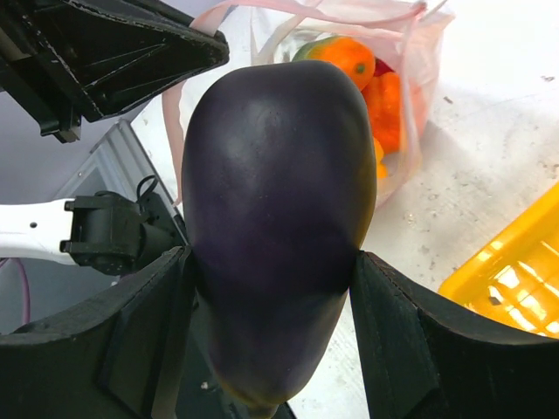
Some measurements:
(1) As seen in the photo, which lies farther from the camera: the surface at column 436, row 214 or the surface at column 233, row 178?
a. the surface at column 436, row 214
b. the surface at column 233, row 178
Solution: a
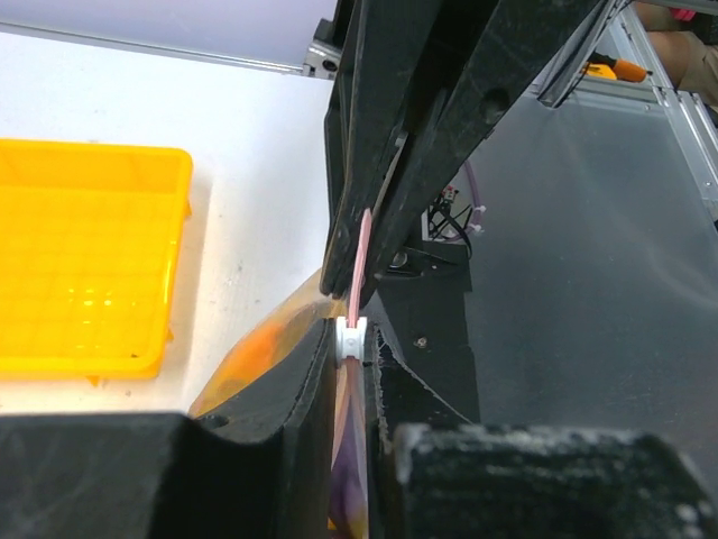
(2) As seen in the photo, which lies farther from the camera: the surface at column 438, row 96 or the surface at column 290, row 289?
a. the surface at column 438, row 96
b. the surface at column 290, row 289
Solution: b
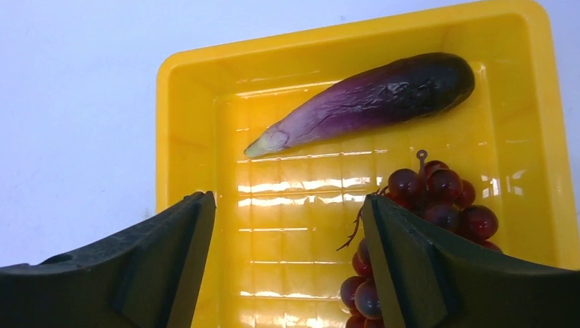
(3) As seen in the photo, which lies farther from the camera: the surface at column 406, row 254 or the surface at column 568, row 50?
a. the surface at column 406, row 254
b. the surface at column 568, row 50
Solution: b
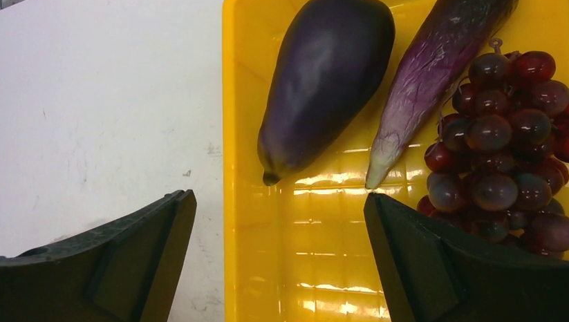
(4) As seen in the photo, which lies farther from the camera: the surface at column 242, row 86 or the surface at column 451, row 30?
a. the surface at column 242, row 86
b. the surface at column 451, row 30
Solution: a
